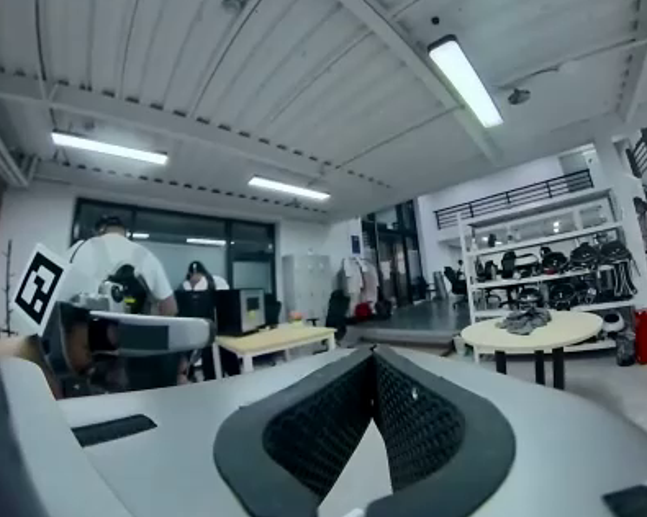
Prompt: In this image, is point <582, 169> over 3 m away from the camera?
[1] Yes
[2] No
Response: [1] Yes

Prompt: Let me know the depth of point <313, 323>.
[1] 6.36 m
[2] 3.06 m
[3] 2.12 m
[4] 4.41 m
Response: [4] 4.41 m

Prompt: how far point <518, 125> from point <279, 13>
[1] 1.56 m
[2] 2.87 m
[3] 5.28 m
[4] 0.85 m
Response: [2] 2.87 m

Prompt: Which is the far one, point <279, 13> or point <310, 131>?
[1] point <310, 131>
[2] point <279, 13>
Response: [1] point <310, 131>

